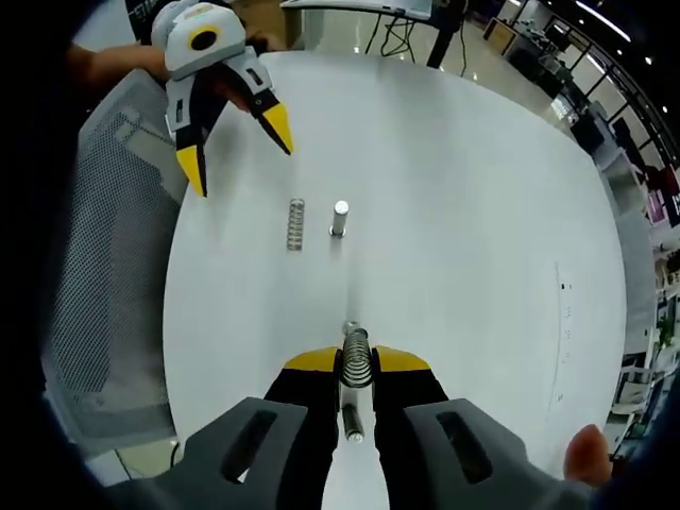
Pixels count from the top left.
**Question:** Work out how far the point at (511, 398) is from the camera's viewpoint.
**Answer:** 19.4 cm.

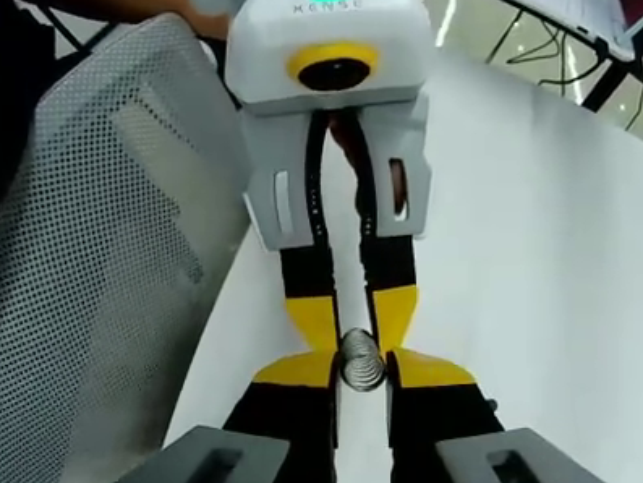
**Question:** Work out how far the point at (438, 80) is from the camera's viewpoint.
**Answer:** 37.4 cm.

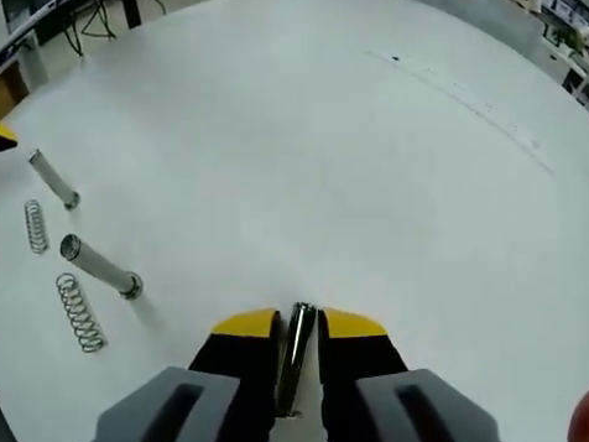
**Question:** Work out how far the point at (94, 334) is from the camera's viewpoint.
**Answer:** 10.9 cm.

